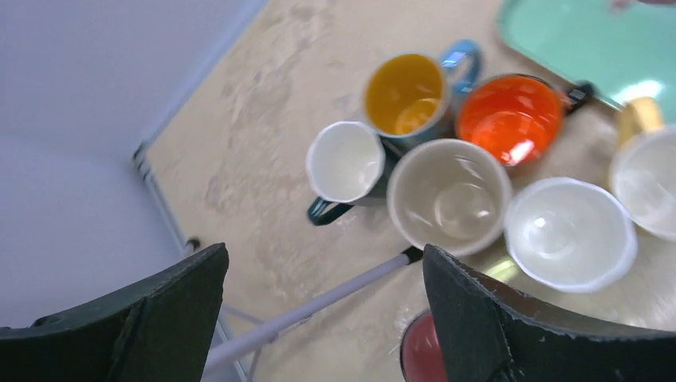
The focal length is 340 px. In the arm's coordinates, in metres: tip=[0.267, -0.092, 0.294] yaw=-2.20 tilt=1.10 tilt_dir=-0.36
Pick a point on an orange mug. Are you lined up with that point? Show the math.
Orange mug: at (510, 119)
Spot straight below the gripper: (443, 256)
Gap right in the image ≈ 0.082 m
Gap up in the image ≈ 0.141 m
Image right, in the arm's axes = (cos(yaw), sin(yaw)) = (cos(-2.20), sin(-2.20)) = (-0.589, -0.808)
Image up, in the arm's axes = (-sin(yaw), cos(yaw)) = (0.808, -0.589)
Move = gap right × image right + gap up × image up = 0.082 × (-0.589, -0.808) + 0.141 × (0.808, -0.589) = (0.066, -0.149) m
Target = tip + move = (0.267, -0.092) + (0.066, -0.149) = (0.333, -0.241) m
Distance to move = √(0.066² + (-0.149)²) = 0.163 m
Lined up (within 0.02 m)? 0.163 ≥ 0.02, so no
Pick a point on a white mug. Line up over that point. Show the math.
White mug: at (347, 161)
Spot straight below the gripper: (443, 256)
Gap right in the image ≈ -0.073 m
Gap up in the image ≈ 0.095 m
Image right, in the arm's axes = (cos(yaw), sin(yaw)) = (cos(-2.20), sin(-2.20)) = (-0.589, -0.808)
Image up, in the arm's axes = (-sin(yaw), cos(yaw)) = (0.808, -0.589)
Move = gap right × image right + gap up × image up = -0.073 × (-0.589, -0.808) + 0.095 × (0.808, -0.589) = (0.120, 0.003) m
Target = tip + move = (0.267, -0.092) + (0.120, 0.003) = (0.387, -0.089) m
Distance to move = √(0.120² + 0.003²) = 0.120 m
Lined up already (within 0.02 m)? 0.120 ≥ 0.02, so no
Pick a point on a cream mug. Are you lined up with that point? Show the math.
Cream mug: at (450, 195)
Spot straight below the gripper: (443, 256)
Gap right in the image ≈ 0.026 m
Gap up in the image ≈ 0.054 m
Image right, in the arm's axes = (cos(yaw), sin(yaw)) = (cos(-2.20), sin(-2.20)) = (-0.589, -0.808)
Image up, in the arm's axes = (-sin(yaw), cos(yaw)) = (0.808, -0.589)
Move = gap right × image right + gap up × image up = 0.026 × (-0.589, -0.808) + 0.054 × (0.808, -0.589) = (0.028, -0.053) m
Target = tip + move = (0.267, -0.092) + (0.028, -0.053) = (0.295, -0.145) m
Distance to move = √(0.028² + (-0.053)²) = 0.060 m
Lined up (within 0.02 m)? 0.060 ≥ 0.02, so no
